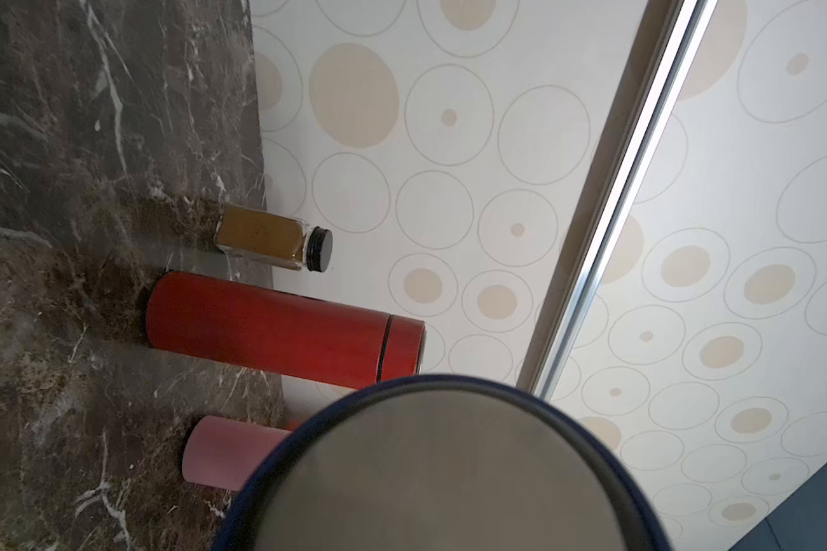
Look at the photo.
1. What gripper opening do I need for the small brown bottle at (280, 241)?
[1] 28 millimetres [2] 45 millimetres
2
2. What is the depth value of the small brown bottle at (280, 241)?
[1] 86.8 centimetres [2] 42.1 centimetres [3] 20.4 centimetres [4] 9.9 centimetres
2
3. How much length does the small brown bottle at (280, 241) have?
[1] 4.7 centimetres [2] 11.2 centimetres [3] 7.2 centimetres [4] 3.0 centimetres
2
